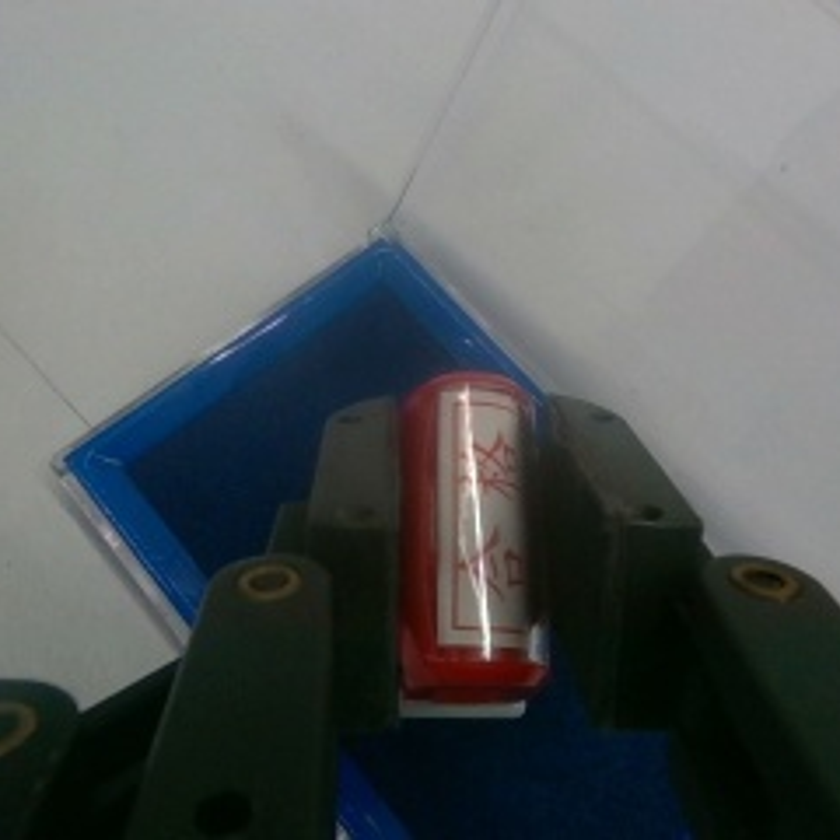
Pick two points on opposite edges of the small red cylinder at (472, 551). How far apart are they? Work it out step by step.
Actual span ≈ 3.8 cm
Opposite edges: (472, 372), (472, 701)
Apparent span = 701 - 372 = 329 px
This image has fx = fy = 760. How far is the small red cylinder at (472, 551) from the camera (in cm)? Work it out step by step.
Distance = focal length × actual span / apparent span = 760 × 3.8 / 329 = 8.8 cm
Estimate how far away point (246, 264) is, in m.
0.18
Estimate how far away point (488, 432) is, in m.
0.09
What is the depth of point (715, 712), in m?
0.07
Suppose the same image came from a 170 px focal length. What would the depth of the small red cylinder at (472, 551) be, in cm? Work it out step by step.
Distance = focal length × actual span / apparent span = 170 × 3.8 / 329 = 2.0 cm
